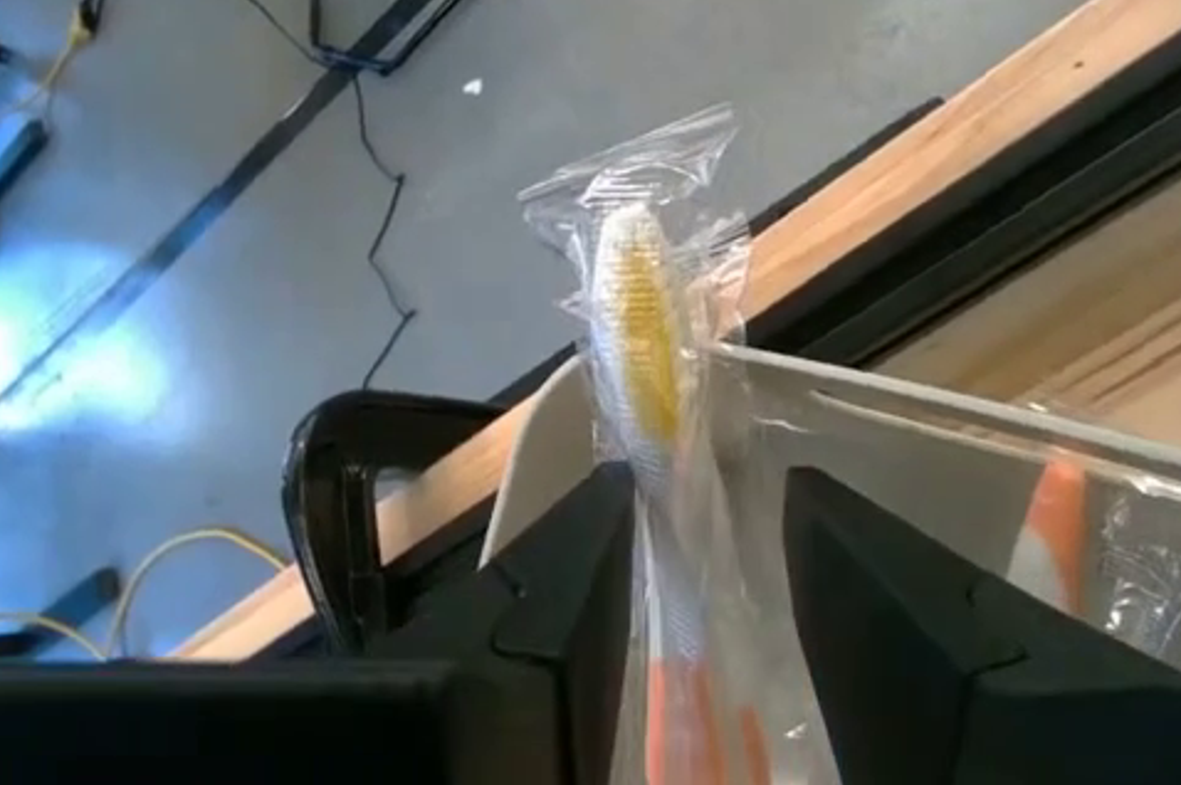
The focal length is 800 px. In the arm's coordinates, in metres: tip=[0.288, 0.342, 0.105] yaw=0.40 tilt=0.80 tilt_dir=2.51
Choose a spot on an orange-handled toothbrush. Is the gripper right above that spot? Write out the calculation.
Orange-handled toothbrush: pixel (643, 346)
Going straight down, the gripper lands at: (709, 516)
Offset right in the picture ≈ -0.005 m
Offset up in the picture ≈ 0.022 m
Picture right, in the arm's axes = (cos(yaw), sin(yaw)) = (cos(0.40), sin(0.40)) = (0.921, 0.389)
Picture up, in the arm's axes = (-sin(yaw), cos(yaw)) = (-0.389, 0.921)
Move = offset right × picture right + offset up × picture up = -0.005 × (0.921, 0.389) + 0.022 × (-0.389, 0.921) = (-0.013, 0.018) m
Target = tip + move = (0.288, 0.342) + (-0.013, 0.018) = (0.275, 0.360) m
Distance to move = √((-0.013)² + 0.018²) = 0.022 m
Lined up (within 0.02 m)? 0.022 ≥ 0.02, so no
